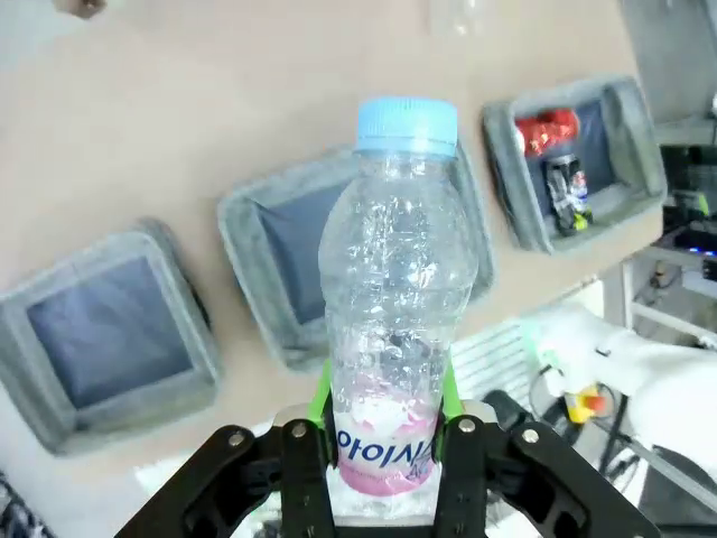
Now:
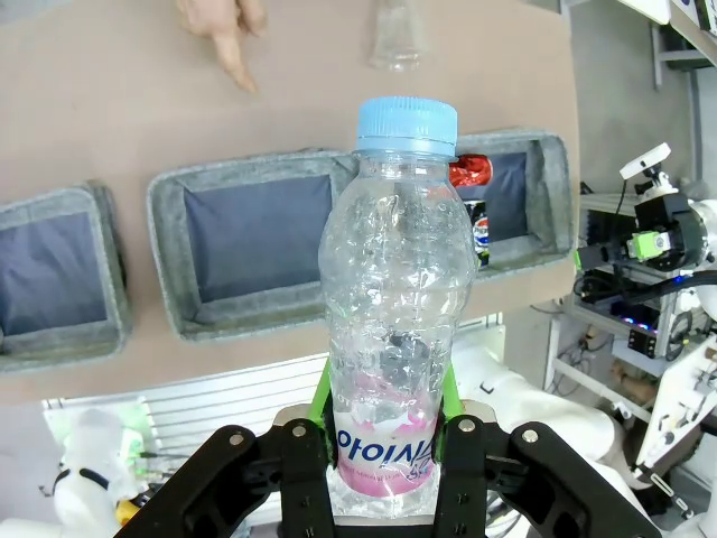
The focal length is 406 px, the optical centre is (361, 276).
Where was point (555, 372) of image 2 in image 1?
[634, 316]
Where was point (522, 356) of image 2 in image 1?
hidden
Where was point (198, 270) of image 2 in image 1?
[290, 292]
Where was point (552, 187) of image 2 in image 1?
[635, 130]
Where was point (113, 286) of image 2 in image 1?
[196, 330]
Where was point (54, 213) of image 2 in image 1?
[106, 264]
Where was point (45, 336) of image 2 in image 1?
[124, 401]
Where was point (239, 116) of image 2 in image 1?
[298, 110]
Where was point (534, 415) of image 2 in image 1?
[654, 370]
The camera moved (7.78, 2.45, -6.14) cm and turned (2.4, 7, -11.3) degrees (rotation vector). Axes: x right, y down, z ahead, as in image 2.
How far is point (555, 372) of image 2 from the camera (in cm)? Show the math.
In image 1: (634, 316)
Lens distortion: too large to triangulate
Estimated depth ~ 217.6 cm
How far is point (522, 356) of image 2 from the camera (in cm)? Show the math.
In image 1: hidden, so can't triangulate
Estimated depth ~ 207.1 cm
